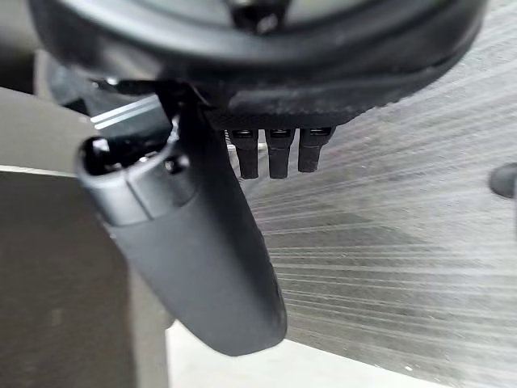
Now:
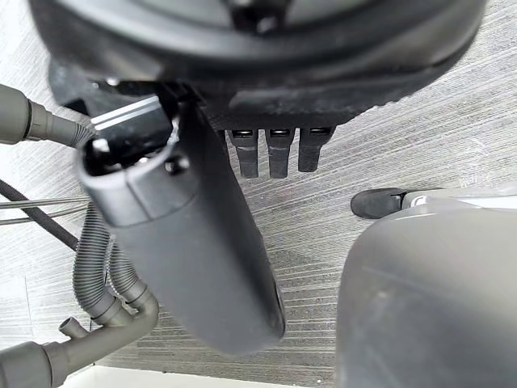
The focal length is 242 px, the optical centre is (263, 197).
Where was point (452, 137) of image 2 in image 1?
out of view
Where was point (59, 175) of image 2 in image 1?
hidden
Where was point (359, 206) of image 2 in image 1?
[500, 182]
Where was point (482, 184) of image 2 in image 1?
out of view
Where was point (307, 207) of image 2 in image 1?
[424, 180]
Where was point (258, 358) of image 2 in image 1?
[341, 332]
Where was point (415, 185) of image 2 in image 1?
out of view
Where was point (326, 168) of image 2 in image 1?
[458, 134]
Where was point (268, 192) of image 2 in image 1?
[374, 161]
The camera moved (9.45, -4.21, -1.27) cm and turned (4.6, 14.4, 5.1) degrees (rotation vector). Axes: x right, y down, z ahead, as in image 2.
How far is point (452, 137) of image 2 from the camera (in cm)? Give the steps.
In image 1: out of view, so can't triangulate
Estimated depth ≈ 48.3 cm
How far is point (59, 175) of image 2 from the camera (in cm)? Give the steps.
In image 1: hidden, so can't triangulate
Estimated depth ≈ 107.4 cm
